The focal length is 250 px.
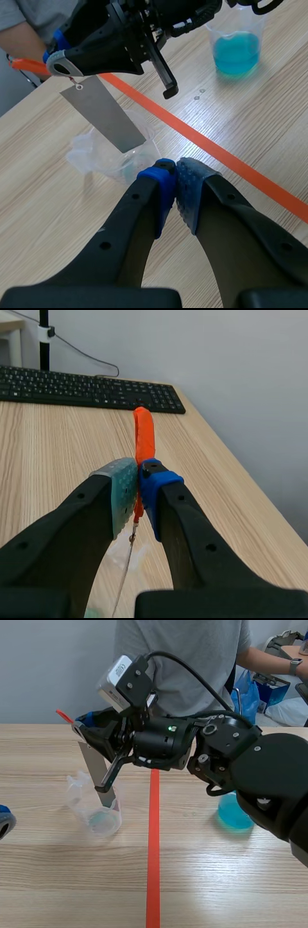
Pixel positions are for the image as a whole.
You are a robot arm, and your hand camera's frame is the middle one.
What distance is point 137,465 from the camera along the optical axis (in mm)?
125

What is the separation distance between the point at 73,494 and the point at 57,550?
0.024 m

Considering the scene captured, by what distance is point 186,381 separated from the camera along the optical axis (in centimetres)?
71.1

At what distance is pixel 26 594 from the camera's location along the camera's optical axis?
0.043 metres

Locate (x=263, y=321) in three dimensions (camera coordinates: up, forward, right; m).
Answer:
(0.332, 0.567, 0.254)

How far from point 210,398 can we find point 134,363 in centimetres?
25.0

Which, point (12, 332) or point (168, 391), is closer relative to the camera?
point (168, 391)

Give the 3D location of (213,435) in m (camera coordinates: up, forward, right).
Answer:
(0.065, 0.572, 0.136)

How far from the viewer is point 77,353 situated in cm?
79.8

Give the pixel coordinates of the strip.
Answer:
[124,579]

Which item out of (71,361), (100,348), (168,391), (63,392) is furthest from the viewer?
(71,361)

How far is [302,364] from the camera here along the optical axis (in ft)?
1.905

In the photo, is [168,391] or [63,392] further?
[168,391]

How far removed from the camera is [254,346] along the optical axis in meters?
0.600

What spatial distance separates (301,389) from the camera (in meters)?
0.609

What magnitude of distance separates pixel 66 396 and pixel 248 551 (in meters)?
0.439

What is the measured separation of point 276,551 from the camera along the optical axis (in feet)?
1.191

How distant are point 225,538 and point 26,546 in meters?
0.335
